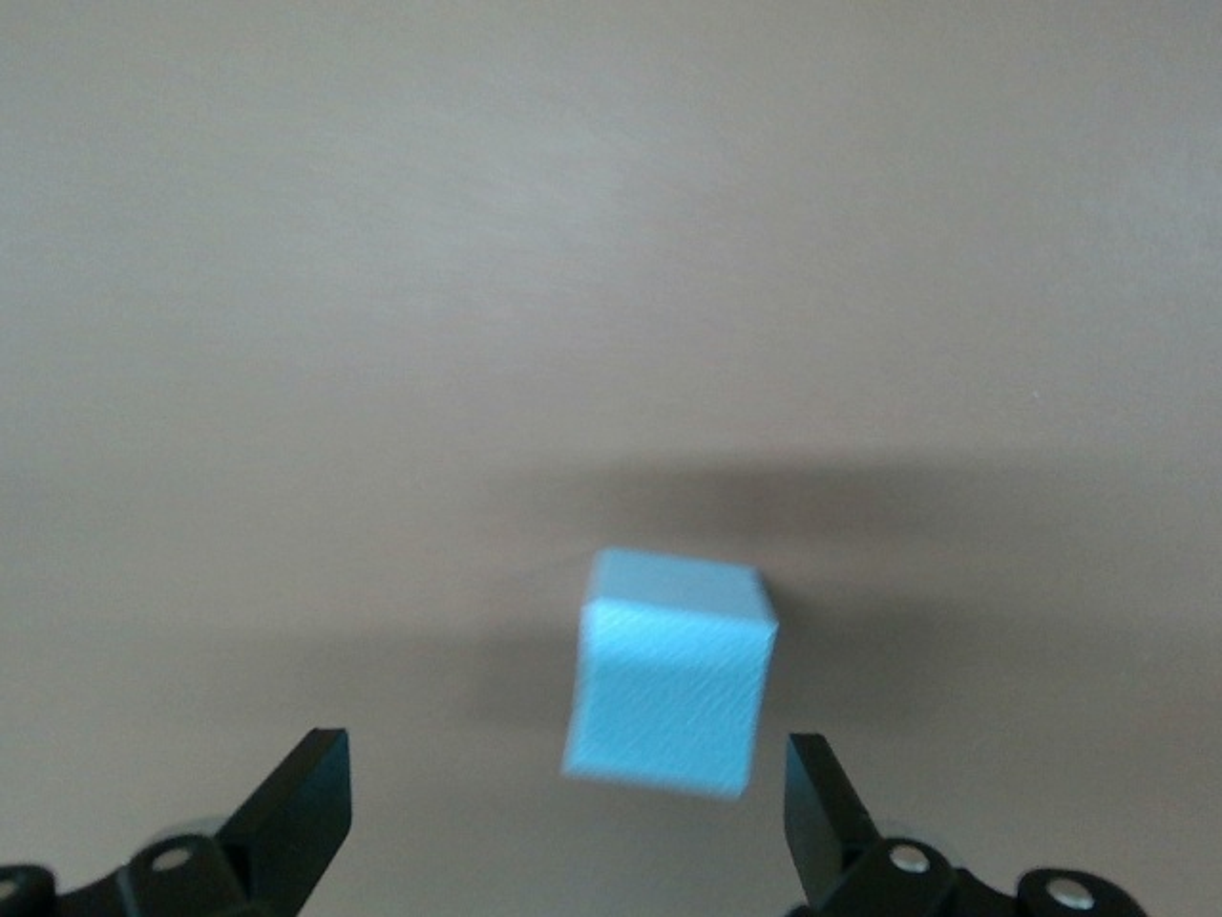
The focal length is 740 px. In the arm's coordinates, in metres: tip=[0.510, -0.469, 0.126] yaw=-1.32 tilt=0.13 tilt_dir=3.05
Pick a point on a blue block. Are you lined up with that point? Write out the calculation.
Blue block: at (669, 669)
Going straight down, the gripper lands at: (593, 618)
Error right in the picture ≈ 0.023 m
Error up in the picture ≈ -0.015 m
Picture right, in the arm's axes = (cos(yaw), sin(yaw)) = (cos(-1.32), sin(-1.32)) = (0.248, -0.969)
Picture up, in the arm's axes = (-sin(yaw), cos(yaw)) = (0.969, 0.248)
Move = error right * picture right + error up * picture up = 0.023 * (0.248, -0.969) + (-0.015) * (0.969, 0.248) = (-0.009, -0.026) m
Target = tip + move = (0.510, -0.469) + (-0.009, -0.026) = (0.501, -0.495) m
Length of the move = sqrt((-0.009)^2 + (-0.026)^2) = 0.028 m
Lined up (within 0.02 m)? 0.028 >= 0.02, so no
